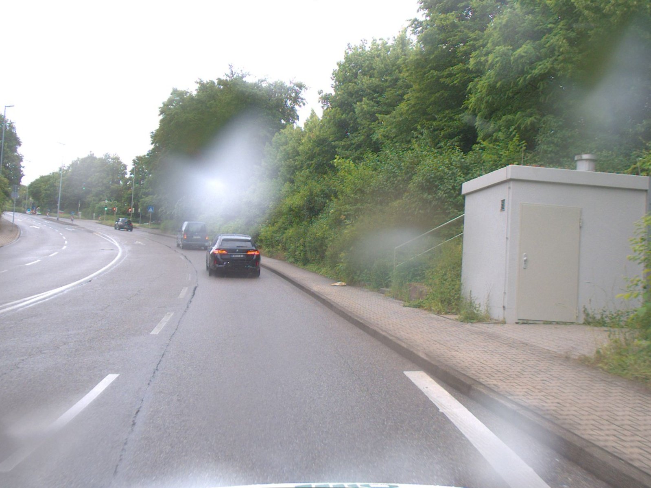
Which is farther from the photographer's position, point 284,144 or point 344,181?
point 284,144

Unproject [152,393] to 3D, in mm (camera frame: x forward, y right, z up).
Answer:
(6466, -1711, -1403)

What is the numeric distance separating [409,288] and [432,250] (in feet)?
10.5

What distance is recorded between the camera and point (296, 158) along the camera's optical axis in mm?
52143

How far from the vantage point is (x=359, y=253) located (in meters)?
20.7

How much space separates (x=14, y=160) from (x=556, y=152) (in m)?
53.2

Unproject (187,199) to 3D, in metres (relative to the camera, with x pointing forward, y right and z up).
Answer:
(74.29, -15.65, 4.85)

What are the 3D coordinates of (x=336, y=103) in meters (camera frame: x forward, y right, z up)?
(40.34, 0.67, 8.24)

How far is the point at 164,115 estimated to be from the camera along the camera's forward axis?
79.3m

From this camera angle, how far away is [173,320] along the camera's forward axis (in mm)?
11856

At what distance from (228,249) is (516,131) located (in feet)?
35.7

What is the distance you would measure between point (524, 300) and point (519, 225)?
1.30 metres

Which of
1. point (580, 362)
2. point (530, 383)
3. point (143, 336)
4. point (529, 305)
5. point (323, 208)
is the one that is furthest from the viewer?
point (323, 208)

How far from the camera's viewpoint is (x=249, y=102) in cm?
6867

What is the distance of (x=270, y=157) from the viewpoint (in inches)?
2340

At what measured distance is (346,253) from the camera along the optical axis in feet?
69.9

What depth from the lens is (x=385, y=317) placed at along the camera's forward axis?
11.9 meters

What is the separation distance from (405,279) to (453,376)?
9416mm

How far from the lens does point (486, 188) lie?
1340 centimetres

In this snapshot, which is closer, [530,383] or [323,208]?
[530,383]

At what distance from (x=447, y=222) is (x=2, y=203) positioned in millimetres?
43610

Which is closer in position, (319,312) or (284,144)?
(319,312)

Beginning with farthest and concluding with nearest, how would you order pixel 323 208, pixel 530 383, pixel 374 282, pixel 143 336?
pixel 323 208 > pixel 374 282 > pixel 143 336 > pixel 530 383
